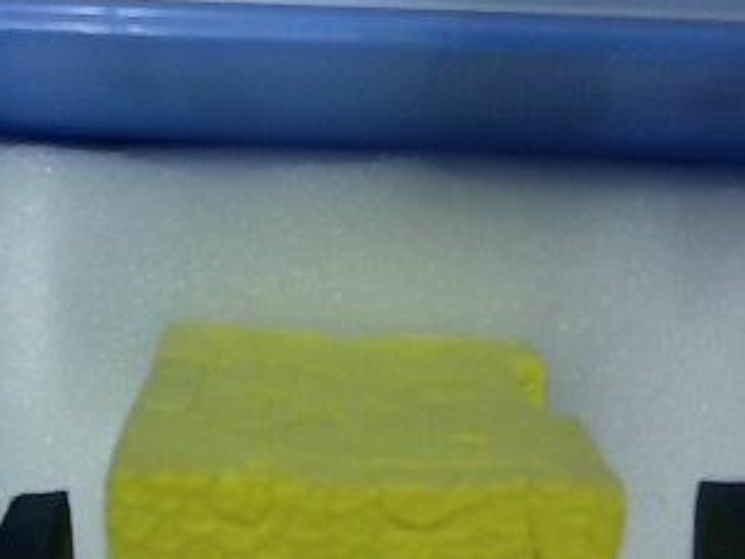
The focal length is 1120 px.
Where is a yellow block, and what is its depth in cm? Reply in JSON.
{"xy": [366, 519], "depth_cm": 12.5}
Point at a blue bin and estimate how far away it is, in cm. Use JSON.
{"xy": [661, 1], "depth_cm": 15.0}
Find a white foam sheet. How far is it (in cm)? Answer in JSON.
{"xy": [714, 315], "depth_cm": 18.6}
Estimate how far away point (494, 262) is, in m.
0.186
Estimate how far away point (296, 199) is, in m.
0.187
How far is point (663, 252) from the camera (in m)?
0.186
